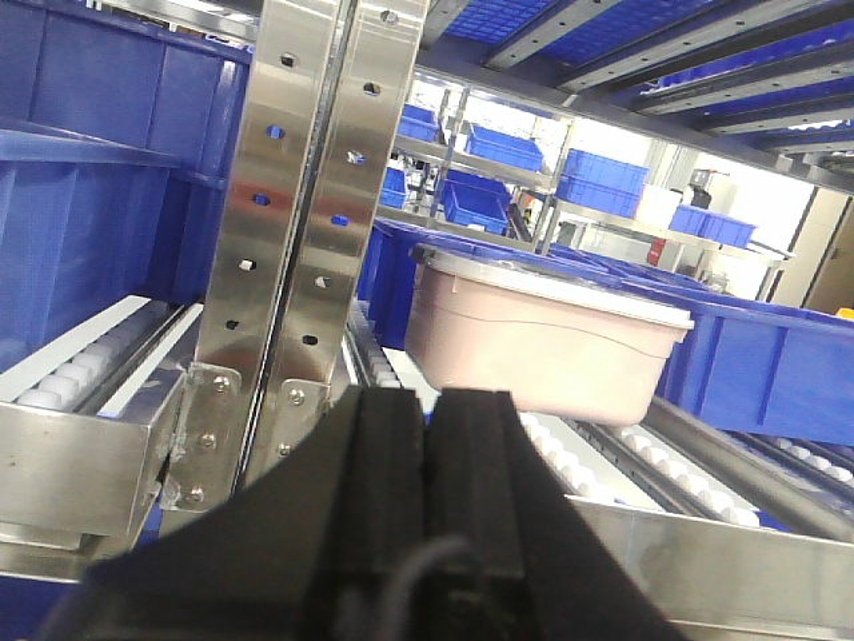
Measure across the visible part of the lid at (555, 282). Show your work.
Real size ≈ 29.9 cm
Edges: (420, 251), (689, 313)
Size in pixels = √((689 - 420)² + (313 - 251)²) = 276 px
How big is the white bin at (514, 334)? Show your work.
Real size ≈ 28.4 cm
Edges: (413, 309), (659, 371)
Size in pixels = √((659 - 413)² + (371 - 309)²) = 254 px
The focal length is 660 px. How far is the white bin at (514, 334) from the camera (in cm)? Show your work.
Distance from the camera = focal length · real size / size in pixels = 660 · 28.4 / 254 = 73.8 cm
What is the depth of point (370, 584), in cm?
7.2
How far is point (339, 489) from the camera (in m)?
0.08
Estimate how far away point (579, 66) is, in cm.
111.7
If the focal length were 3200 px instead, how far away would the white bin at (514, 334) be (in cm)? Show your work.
Distance from the camera = focal length · real size / size in pixels = 3200 · 28.4 / 254 = 357.8 cm
